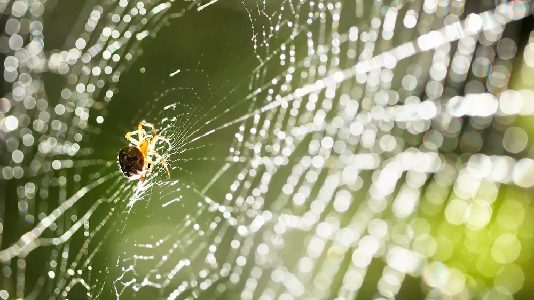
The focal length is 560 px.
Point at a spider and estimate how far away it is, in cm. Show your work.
Location: (140, 154)
Edge pixels: (131, 180), (151, 124)
Size in pixels = √((151 − 131)² + (180 − 124)²) = 59 px
True size ≈ 1.2 cm
Depth = focal length × true size / size in pixels = 560 × 1.2 / 59 = 11.4 cm
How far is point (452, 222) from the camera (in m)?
0.123
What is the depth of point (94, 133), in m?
0.147
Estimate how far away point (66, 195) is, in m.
0.148
